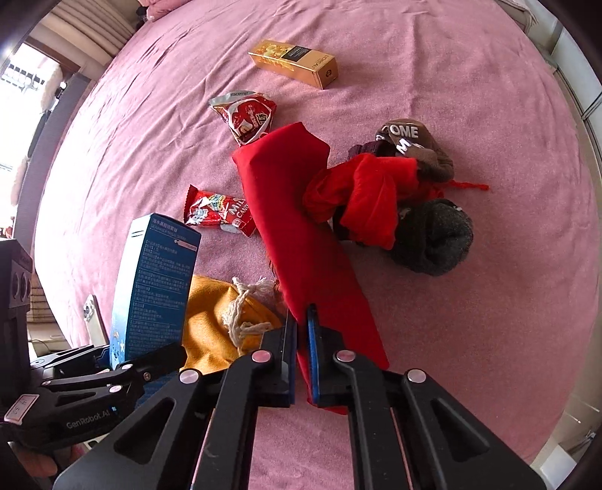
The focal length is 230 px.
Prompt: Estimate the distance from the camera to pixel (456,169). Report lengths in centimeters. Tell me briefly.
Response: About 17.7 cm.

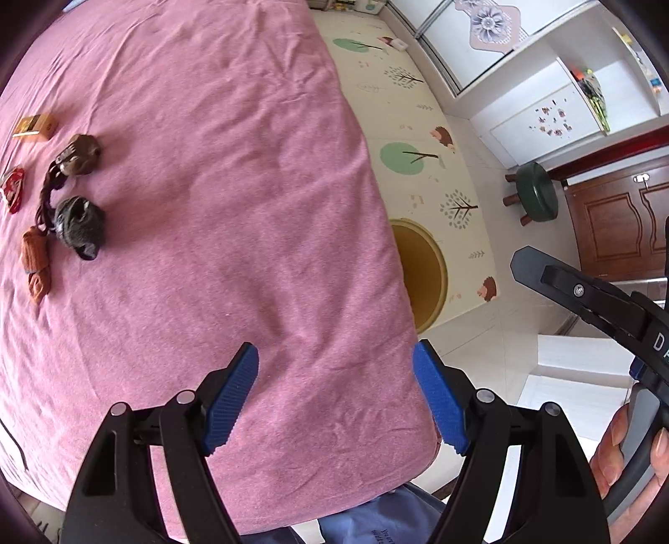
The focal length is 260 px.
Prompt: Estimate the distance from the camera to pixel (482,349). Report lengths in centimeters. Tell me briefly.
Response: About 103.1 cm.

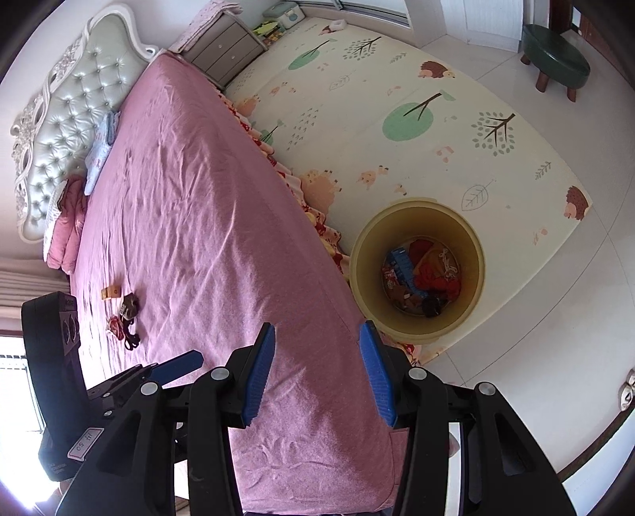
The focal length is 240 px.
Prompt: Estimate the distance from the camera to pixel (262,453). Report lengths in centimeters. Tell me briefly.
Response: About 25.7 cm.

